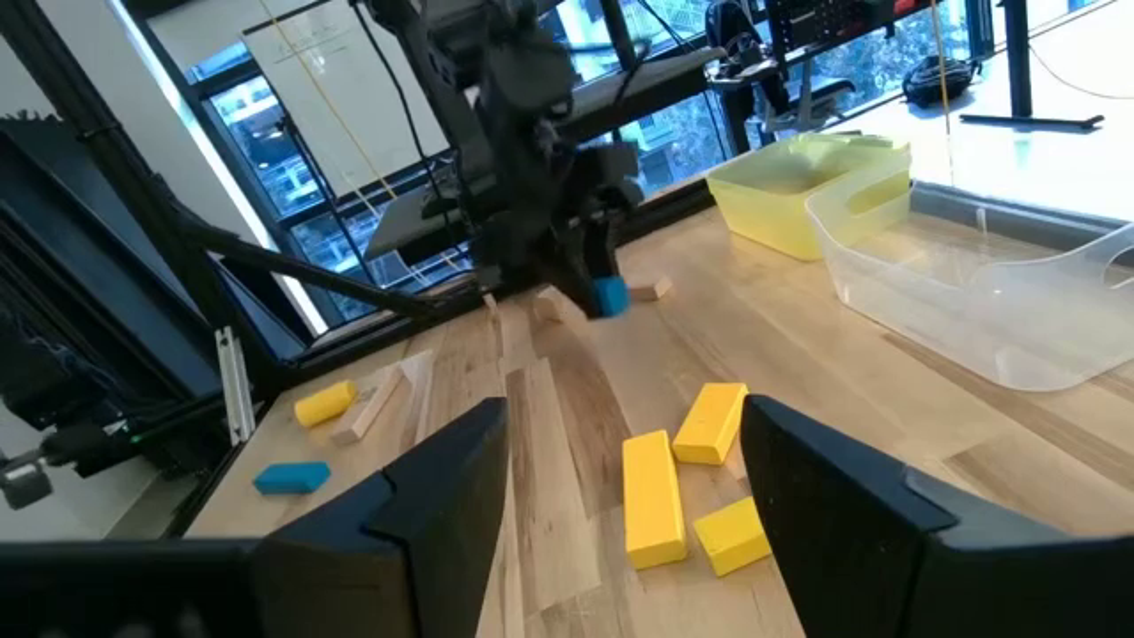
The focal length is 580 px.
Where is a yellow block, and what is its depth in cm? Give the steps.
Position in the image: (656, 521)
Endpoints: (623, 503), (678, 495)
Apparent size = sqrt((678 - 623)^2 + (503 - 495)^2) = 56 px
Actual size ≈ 3.0 cm
Distance = focal length * actual size / apparent size = 580 * 3.0 / 56 = 31.1 cm
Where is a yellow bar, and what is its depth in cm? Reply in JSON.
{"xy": [730, 530], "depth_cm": 27.0}
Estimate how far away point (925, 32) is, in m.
3.396
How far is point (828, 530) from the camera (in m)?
0.076
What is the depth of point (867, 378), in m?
0.357
